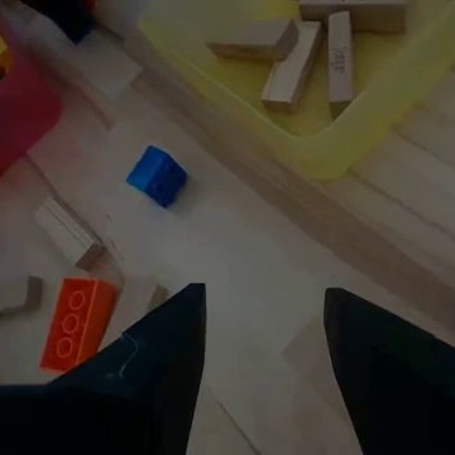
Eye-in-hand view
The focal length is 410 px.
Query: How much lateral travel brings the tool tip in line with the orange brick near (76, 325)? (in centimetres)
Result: 11.4 cm left
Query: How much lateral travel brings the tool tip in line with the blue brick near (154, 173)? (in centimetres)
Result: 6.4 cm left
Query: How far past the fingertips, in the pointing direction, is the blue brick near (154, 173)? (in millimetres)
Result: about 186 mm
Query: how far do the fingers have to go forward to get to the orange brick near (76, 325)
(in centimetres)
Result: about 13.8 cm
